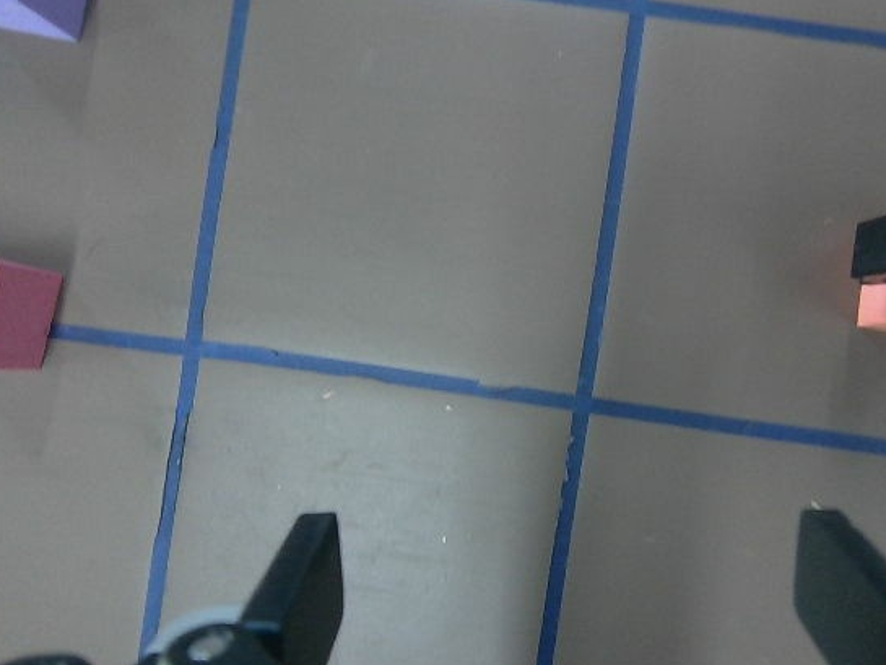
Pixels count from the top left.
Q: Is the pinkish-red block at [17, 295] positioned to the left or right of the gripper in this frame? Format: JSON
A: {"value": "left"}
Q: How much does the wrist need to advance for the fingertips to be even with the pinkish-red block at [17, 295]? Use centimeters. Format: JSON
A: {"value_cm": 27.0}
